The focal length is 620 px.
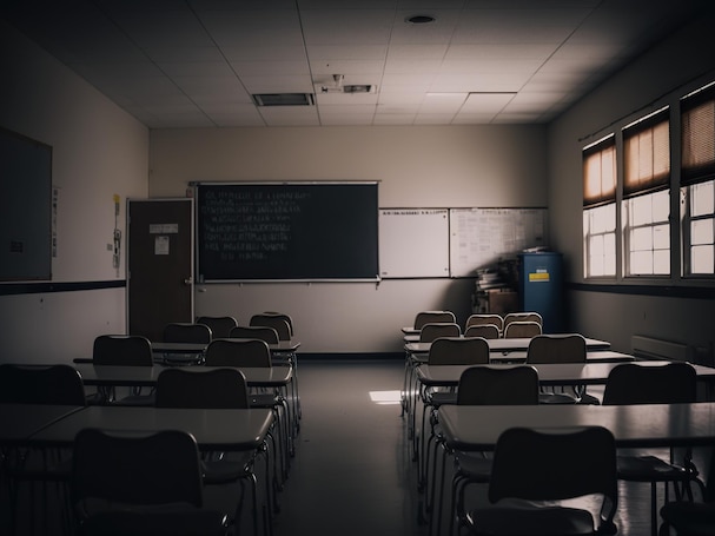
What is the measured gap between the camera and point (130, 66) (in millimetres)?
6088

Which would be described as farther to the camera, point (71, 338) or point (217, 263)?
point (217, 263)

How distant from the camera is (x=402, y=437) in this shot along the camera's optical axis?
4425mm

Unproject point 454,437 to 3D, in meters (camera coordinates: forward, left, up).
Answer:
(1.91, -0.30, -0.52)

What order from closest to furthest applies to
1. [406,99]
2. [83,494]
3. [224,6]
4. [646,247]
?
[83,494], [224,6], [646,247], [406,99]

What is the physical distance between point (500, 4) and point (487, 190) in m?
3.96

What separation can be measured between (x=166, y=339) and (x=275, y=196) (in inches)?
153

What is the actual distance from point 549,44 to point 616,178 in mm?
1730

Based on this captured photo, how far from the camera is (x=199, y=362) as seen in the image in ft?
15.8

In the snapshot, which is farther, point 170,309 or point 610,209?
point 170,309

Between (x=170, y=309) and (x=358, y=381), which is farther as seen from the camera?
(x=170, y=309)

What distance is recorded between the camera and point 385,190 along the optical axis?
8.50 meters

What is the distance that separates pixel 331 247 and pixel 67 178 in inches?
137

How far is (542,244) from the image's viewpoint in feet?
28.1

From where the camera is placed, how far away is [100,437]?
1703 mm

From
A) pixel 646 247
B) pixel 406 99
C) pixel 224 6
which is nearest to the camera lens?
pixel 224 6

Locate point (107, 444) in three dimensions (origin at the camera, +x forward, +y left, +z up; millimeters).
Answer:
(1703, 689, -487)

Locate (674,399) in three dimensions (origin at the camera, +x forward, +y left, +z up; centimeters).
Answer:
(281, -144, -60)

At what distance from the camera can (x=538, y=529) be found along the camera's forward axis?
1.82m

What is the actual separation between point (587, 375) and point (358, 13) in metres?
3.30

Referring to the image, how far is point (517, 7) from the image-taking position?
188 inches

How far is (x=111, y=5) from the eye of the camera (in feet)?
15.3

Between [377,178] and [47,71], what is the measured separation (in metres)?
4.25
